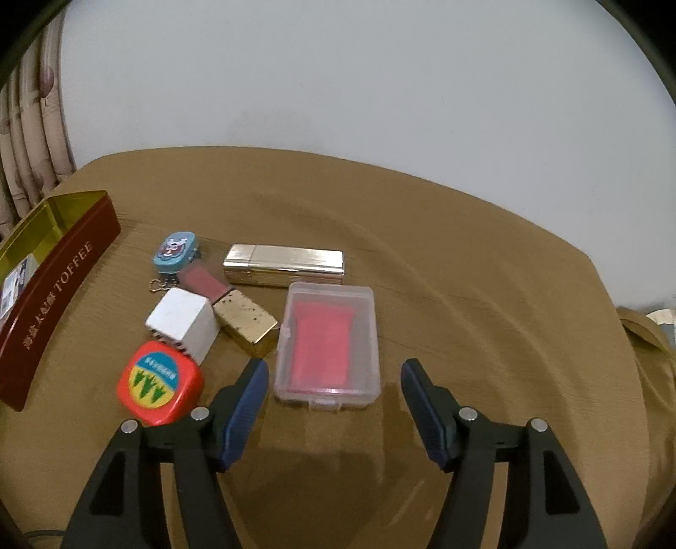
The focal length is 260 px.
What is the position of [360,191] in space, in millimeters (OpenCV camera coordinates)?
(27, -114, 289)

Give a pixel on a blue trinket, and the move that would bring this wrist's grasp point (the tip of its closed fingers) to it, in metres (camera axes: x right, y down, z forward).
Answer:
(175,251), offset (-0.119, -0.064, 0.033)

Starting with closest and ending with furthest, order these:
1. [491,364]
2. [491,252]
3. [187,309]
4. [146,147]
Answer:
1. [187,309]
2. [491,364]
3. [491,252]
4. [146,147]

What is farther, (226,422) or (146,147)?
(146,147)

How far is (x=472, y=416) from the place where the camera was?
6.6 centimetres

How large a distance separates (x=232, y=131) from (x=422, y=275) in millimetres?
361

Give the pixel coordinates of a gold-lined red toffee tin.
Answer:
(63, 270)

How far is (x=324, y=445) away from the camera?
11.3cm

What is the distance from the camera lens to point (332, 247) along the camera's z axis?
0.214m

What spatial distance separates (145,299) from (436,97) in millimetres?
384

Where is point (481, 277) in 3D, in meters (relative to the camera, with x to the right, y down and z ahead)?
(0.129, -0.011, 0.208)

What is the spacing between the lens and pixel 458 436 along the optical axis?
0.204ft

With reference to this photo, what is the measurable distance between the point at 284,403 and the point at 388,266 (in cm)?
13.2

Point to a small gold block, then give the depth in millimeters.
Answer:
(245, 323), 134 millimeters

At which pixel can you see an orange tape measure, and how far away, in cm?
(160,382), 10.4 cm

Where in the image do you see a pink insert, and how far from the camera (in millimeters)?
(327, 344), 131 millimeters

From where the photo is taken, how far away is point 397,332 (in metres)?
0.164

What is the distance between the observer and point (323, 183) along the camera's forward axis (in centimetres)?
29.4

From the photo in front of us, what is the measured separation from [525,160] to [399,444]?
383 mm

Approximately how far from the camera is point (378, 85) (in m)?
0.259

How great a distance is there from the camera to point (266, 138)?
340 mm

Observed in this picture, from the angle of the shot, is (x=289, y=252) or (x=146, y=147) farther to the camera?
(x=146, y=147)

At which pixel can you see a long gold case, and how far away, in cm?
(285,263), 16.7 cm
